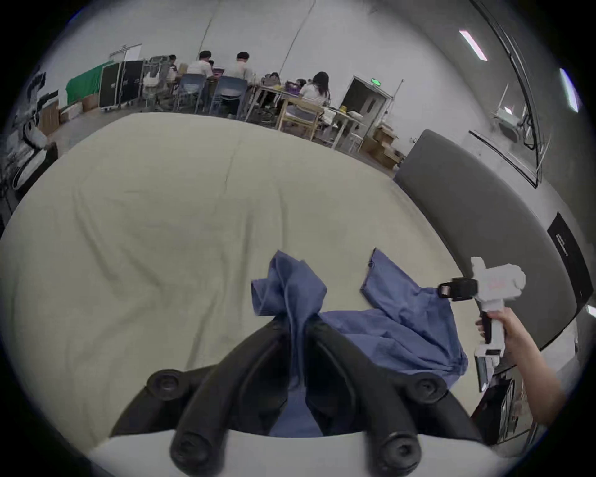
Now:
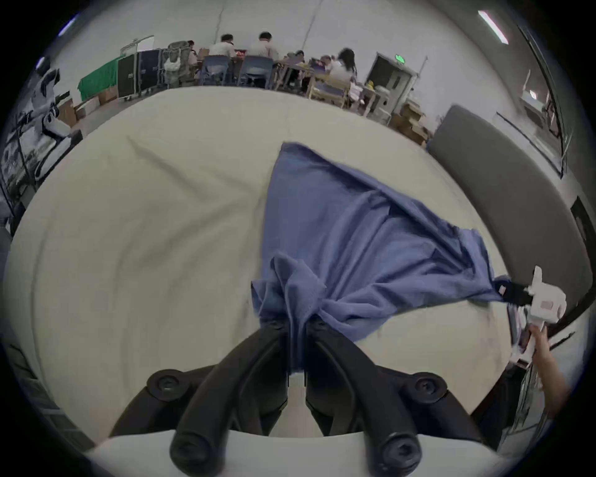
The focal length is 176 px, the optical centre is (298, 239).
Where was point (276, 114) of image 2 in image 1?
[222, 156]
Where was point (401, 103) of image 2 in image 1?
[374, 126]
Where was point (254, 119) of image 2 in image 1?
[195, 165]
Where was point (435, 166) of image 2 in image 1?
[403, 200]
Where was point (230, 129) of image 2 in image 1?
[163, 185]
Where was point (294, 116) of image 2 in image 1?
[242, 158]
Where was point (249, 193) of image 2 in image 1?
[160, 289]
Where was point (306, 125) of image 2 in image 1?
[252, 171]
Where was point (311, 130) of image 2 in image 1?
[255, 177]
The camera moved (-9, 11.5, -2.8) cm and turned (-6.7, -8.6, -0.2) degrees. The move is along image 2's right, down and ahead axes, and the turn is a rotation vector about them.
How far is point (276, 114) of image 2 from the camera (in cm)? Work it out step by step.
Match in image 1: (222, 156)
Lens distortion: too large to triangulate
Depth by eye ~ 51.7 cm
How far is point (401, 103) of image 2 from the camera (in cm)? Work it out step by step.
Match in image 1: (374, 126)
Lens distortion: too large to triangulate
Depth by eye ~ 405.6 cm
